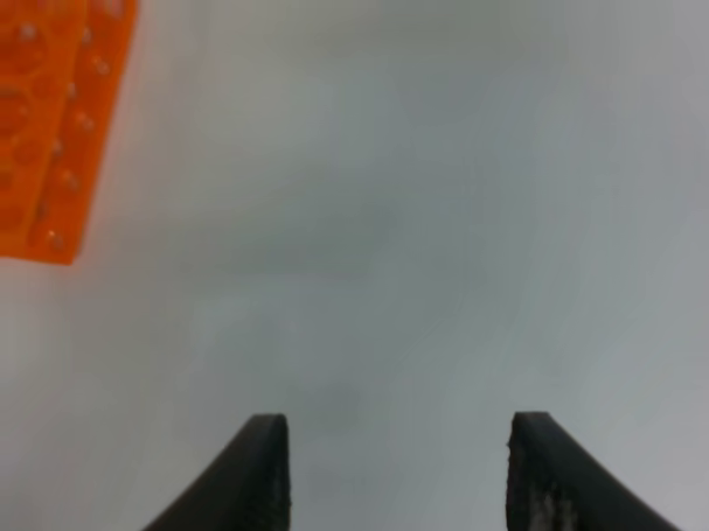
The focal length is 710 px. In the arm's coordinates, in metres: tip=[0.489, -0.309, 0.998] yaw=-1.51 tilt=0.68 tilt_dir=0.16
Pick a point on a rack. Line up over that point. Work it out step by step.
Rack: at (53, 117)
Going straight down, the gripper lands at: (405, 473)
Offset right in the image ≈ -0.177 m
Offset up in the image ≈ 0.178 m
Image right, in the arm's axes = (cos(yaw), sin(yaw)) = (cos(-1.51), sin(-1.51)) = (0.061, -0.998)
Image up, in the arm's axes = (-sin(yaw), cos(yaw)) = (0.998, 0.061)
Move = offset right · image right + offset up · image up = -0.177 · (0.061, -0.998) + 0.178 · (0.998, 0.061) = (0.167, 0.188) m
Goal = tip + move = (0.489, -0.309) + (0.167, 0.188) = (0.656, -0.121) m
Length of the move = √(0.167² + 0.188²) = 0.251 m
Lined up before moving (within 0.02 m)? 0.251 ≥ 0.02, so no
